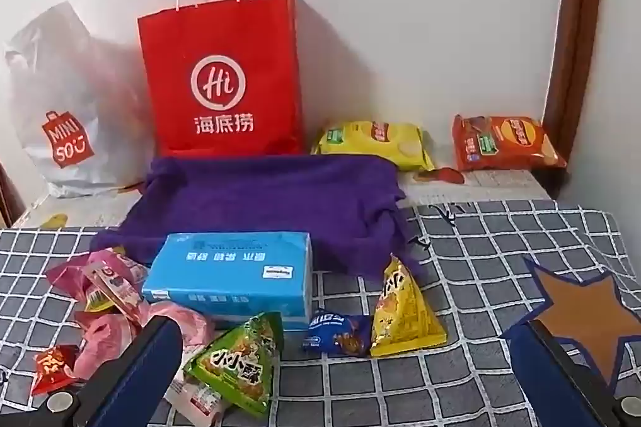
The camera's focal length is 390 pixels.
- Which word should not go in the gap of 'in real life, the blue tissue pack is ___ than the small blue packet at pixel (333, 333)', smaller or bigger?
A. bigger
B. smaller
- B
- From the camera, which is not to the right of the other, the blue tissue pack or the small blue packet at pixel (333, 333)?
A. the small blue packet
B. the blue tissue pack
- B
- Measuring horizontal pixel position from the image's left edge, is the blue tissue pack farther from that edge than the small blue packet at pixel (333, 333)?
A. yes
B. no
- B
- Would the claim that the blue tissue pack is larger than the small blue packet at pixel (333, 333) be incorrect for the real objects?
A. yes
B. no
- B
